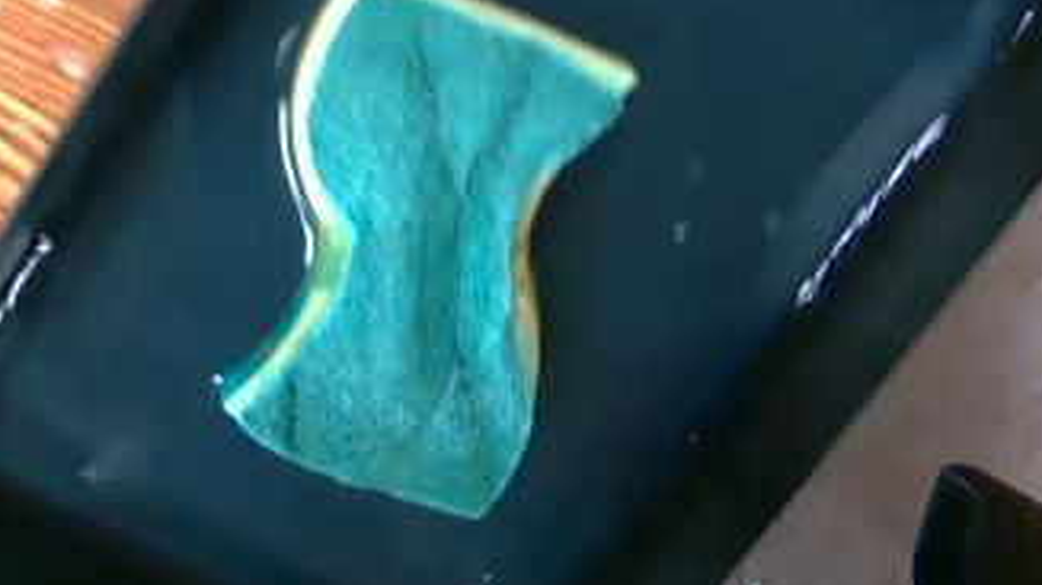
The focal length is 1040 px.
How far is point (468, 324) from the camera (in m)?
0.233
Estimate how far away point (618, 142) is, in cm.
25.4
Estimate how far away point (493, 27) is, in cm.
21.8
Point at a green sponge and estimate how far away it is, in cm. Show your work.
Position in the image: (449, 97)
Opposite edges: (343, 480), (487, 2)
Apparent span = sqrt((487 - 343)^2 + (480 - 2)^2) = 499 px
Actual span: about 11.3 cm
Distance from the camera = focal length * actual span / apparent span = 1040 * 11.3 / 499 = 23.6 cm
